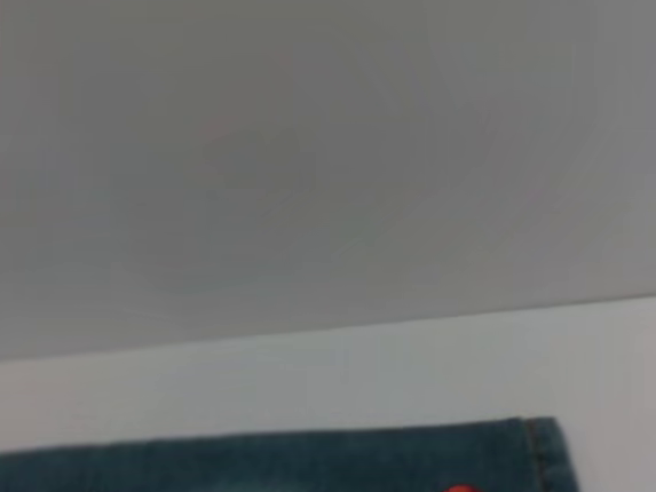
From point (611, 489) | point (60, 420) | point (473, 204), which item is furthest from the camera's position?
point (60, 420)

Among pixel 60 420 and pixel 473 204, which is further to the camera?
pixel 60 420

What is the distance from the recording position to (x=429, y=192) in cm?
39.8

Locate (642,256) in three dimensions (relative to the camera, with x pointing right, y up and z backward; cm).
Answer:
(18.6, -0.6, -41.0)

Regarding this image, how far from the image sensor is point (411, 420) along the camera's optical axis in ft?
1.323

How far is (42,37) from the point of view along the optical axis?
1.177 ft

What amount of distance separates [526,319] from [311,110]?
0.645 ft

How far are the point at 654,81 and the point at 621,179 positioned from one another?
0.192 ft

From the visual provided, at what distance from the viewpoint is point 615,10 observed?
0.319 meters

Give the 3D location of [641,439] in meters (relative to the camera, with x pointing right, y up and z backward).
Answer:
(0.159, -0.098, -0.352)

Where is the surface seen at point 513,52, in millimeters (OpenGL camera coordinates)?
(90, 94, -337)

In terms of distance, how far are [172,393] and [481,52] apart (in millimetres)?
304

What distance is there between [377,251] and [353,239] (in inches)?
0.68

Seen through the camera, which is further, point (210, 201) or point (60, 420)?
point (60, 420)

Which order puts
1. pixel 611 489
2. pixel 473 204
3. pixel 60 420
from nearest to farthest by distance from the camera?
pixel 611 489 → pixel 473 204 → pixel 60 420

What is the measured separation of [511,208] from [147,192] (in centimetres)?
21.6

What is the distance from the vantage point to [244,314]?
1.601ft

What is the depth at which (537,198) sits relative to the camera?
392 millimetres

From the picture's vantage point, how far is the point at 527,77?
1.131ft

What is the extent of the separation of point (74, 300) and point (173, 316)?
0.070 meters

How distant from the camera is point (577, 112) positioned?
354mm

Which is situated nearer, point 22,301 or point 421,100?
point 421,100

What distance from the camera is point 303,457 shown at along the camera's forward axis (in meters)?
0.394
